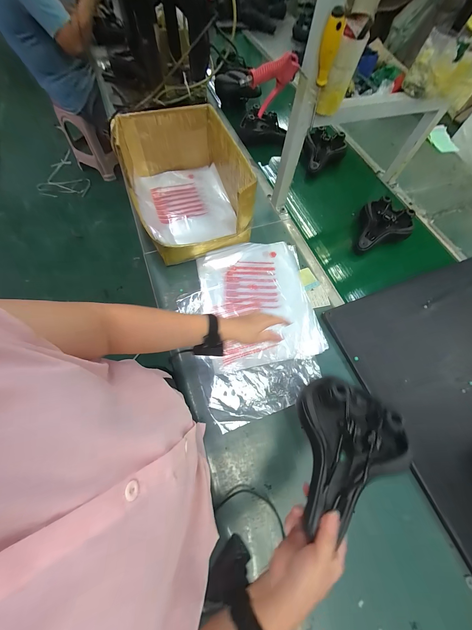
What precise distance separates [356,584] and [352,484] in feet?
1.001

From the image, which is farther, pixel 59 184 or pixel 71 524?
pixel 59 184

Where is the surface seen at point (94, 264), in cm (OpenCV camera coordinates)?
(-87.3, -32.3, 140.3)

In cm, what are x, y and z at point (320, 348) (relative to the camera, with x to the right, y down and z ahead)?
(24.0, 9.2, 62.2)

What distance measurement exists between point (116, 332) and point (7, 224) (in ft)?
5.692

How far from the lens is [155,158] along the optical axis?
784 millimetres

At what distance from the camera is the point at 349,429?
338 millimetres

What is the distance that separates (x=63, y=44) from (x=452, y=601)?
6.926ft

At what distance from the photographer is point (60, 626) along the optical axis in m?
0.121

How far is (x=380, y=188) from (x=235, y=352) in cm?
99.0

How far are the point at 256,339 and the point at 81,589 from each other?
0.365m

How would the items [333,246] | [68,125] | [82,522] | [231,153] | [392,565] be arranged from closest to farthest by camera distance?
[82,522], [392,565], [231,153], [333,246], [68,125]

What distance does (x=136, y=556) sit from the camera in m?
0.158

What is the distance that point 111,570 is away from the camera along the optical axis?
0.478ft

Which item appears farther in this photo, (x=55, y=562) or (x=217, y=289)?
(x=217, y=289)

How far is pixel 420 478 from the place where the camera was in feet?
1.714

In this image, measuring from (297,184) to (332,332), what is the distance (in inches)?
25.44

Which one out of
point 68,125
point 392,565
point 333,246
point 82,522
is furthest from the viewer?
point 68,125

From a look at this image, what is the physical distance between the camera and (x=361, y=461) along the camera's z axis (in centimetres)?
35.2

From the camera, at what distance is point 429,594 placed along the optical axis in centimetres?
43.7

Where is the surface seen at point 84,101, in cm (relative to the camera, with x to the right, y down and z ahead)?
(-78.7, -111.7, 115.2)

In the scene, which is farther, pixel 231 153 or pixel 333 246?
pixel 333 246

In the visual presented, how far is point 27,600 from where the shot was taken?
121 mm
